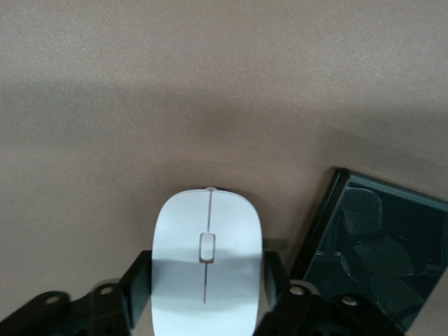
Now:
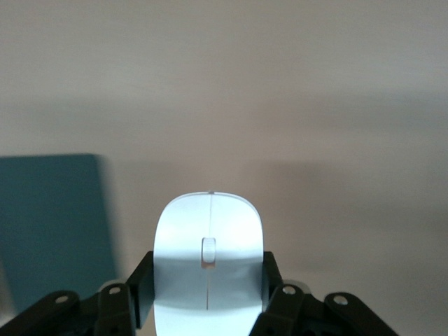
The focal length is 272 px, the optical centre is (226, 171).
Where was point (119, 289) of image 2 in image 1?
on the gripper
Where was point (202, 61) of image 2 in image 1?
out of view
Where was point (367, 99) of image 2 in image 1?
out of view
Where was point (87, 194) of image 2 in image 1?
out of view
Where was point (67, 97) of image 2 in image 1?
out of view
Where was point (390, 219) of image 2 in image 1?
[76, 96]
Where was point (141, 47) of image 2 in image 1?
out of view
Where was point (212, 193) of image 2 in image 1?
moved
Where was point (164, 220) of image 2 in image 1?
moved
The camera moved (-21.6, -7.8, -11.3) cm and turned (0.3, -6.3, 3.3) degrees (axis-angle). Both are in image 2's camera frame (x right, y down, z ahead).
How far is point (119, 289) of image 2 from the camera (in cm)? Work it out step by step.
Same point in image 1: it moves with the camera, so can't triangulate
Depth ≈ 11.4 cm
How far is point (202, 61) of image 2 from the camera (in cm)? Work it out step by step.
Same point in image 1: out of view, so can't triangulate
Depth ≈ 23.5 cm
